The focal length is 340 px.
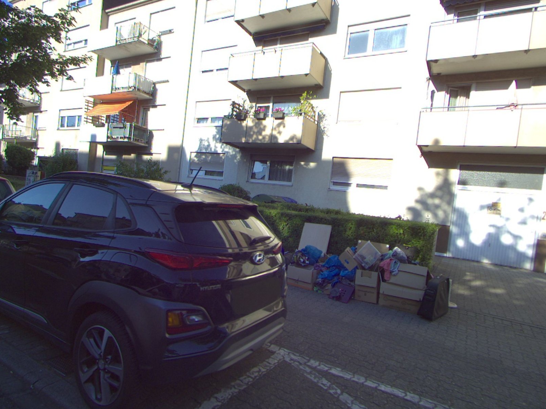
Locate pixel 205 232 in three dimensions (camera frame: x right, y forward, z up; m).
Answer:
(-0.52, 2.58, -0.21)

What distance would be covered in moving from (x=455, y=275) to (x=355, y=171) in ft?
20.8

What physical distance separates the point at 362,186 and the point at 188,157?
9.70 meters

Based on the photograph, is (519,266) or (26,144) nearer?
(519,266)

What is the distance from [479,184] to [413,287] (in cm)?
864

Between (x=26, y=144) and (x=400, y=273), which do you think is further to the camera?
(x=26, y=144)

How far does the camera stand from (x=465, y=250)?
12054 millimetres

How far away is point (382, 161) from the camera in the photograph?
13651mm

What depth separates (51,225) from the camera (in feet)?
8.90

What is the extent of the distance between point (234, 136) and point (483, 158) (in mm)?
9637

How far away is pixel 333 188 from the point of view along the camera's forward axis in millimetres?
14589

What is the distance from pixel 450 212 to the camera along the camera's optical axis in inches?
484

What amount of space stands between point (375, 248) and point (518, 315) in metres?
2.45

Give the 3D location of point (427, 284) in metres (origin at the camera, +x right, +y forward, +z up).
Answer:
(2.35, 5.20, -1.17)

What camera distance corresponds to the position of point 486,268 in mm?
10549

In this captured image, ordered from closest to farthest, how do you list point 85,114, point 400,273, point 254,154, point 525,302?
point 400,273 < point 525,302 < point 254,154 < point 85,114

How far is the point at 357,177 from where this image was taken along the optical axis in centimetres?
1408

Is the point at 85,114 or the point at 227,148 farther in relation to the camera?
the point at 85,114

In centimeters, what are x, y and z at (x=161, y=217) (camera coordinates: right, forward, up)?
(-76, 225, -8)

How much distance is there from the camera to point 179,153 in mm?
18804

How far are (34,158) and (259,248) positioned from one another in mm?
28182

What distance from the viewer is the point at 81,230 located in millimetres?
2482

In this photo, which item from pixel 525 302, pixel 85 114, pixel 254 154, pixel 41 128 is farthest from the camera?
pixel 41 128
